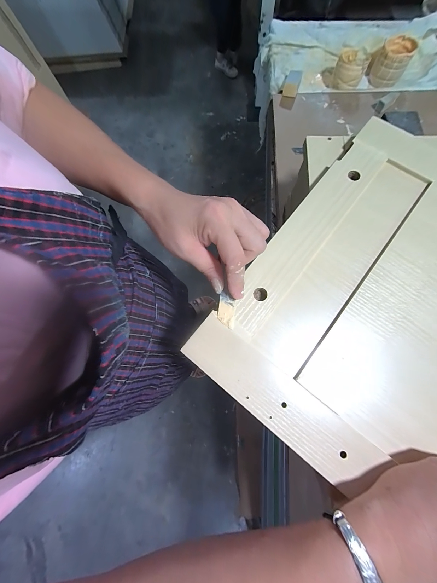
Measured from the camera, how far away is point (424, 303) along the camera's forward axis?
0.755 feet

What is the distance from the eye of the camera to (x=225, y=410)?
1.175 meters

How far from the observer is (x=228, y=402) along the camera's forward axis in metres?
1.176

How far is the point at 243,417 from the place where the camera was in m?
1.142

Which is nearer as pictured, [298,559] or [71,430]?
[298,559]

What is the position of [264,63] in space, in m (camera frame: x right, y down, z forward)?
(0.134, -0.665, 0.635)

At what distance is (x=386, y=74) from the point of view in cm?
51.0

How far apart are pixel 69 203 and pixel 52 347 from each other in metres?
0.115

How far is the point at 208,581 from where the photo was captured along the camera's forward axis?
140mm

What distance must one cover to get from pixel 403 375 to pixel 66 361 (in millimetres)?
306

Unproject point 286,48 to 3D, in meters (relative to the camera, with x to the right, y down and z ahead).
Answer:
(0.181, -0.649, 0.582)

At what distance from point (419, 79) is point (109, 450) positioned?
189.4 centimetres

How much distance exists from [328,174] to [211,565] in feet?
1.246

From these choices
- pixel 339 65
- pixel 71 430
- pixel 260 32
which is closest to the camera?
pixel 71 430

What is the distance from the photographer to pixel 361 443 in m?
0.198

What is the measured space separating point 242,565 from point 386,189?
37.9 cm

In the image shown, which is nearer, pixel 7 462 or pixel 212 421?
pixel 7 462

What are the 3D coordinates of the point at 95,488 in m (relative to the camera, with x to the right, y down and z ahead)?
(-0.644, 1.028, 1.136)

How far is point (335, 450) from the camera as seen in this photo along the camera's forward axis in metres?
0.196

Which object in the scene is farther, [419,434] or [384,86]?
[384,86]

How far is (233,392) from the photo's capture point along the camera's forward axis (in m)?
0.211

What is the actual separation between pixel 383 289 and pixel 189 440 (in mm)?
1275

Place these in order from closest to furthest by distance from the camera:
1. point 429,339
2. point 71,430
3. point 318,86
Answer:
point 71,430
point 429,339
point 318,86
